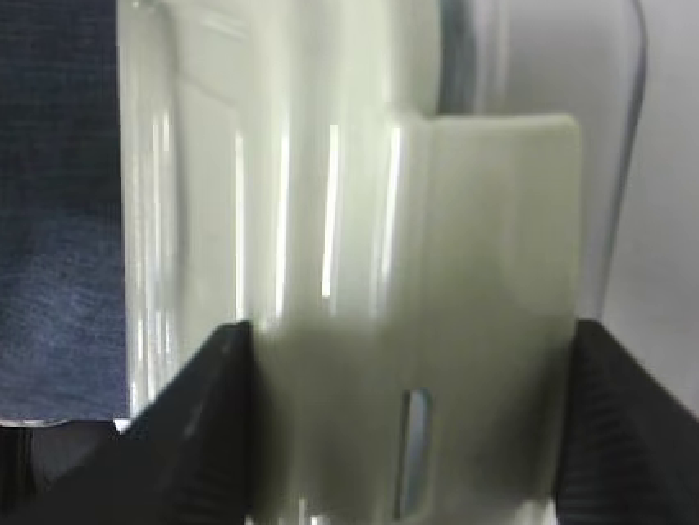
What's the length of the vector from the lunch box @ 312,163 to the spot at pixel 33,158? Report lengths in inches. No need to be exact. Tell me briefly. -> It's about 5 inches.
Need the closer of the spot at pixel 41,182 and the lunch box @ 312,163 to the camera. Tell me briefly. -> That would be the lunch box @ 312,163.
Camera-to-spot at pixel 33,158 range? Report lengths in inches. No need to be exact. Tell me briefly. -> 8 inches.
